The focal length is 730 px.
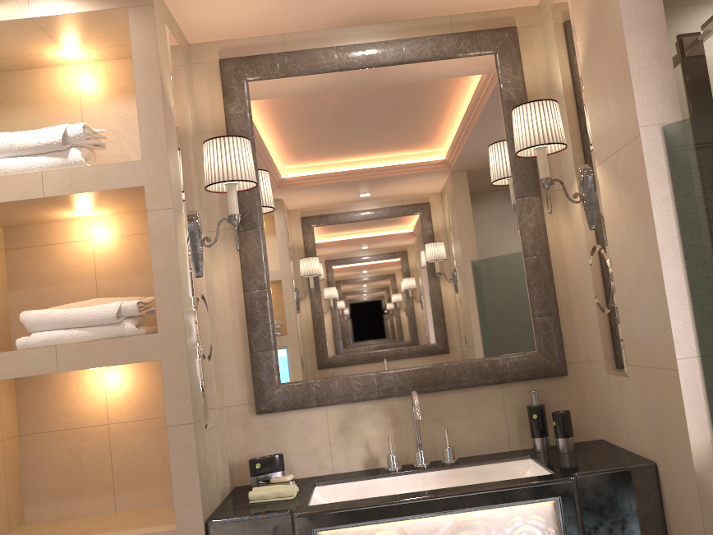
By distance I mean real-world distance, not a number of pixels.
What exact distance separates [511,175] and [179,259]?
49.1 inches

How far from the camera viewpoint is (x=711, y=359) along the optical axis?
401 cm

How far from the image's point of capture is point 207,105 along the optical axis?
274 cm

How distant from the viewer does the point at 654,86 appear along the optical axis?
1.97 metres

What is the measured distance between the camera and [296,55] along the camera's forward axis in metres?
2.72

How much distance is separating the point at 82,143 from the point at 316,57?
914mm

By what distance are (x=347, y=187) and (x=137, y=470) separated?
122 centimetres

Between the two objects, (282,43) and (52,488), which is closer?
(52,488)

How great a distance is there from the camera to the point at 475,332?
8.64 feet

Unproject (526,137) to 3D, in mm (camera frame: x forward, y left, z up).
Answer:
(2391, -564, 429)

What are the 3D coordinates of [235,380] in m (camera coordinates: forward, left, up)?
(2.64, 0.44, -0.41)

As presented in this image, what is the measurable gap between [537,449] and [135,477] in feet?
4.53

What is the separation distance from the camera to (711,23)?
7.91ft

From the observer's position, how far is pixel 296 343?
104 inches

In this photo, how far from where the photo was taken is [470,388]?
2631 millimetres

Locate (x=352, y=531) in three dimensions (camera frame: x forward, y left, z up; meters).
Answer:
(2.09, 0.01, -0.75)

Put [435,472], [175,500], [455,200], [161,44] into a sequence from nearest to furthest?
[175,500] → [161,44] → [435,472] → [455,200]

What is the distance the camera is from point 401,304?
8.67 feet

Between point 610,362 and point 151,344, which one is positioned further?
point 610,362

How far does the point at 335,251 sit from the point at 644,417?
118cm

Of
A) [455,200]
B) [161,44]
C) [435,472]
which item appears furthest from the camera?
[455,200]

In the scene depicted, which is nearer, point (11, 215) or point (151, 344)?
point (151, 344)

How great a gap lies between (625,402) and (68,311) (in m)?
1.77
